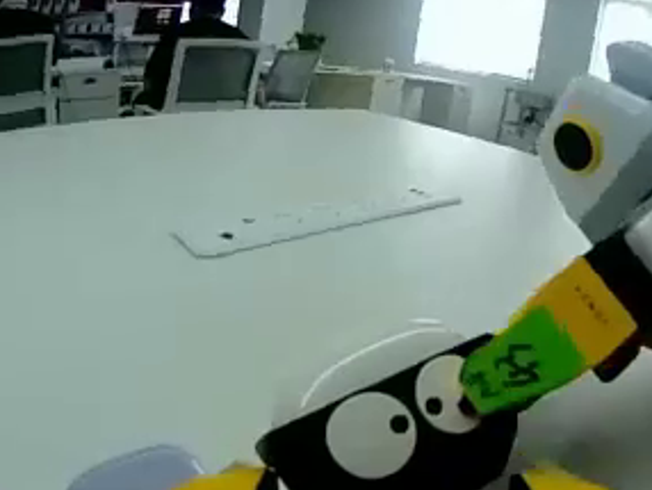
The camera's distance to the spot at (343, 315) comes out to 259mm.
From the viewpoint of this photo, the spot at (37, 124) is 2020mm away.
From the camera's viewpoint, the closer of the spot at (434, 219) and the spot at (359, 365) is the spot at (359, 365).
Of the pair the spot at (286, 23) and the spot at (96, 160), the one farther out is the spot at (286, 23).
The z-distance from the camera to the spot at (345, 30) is 6054mm.
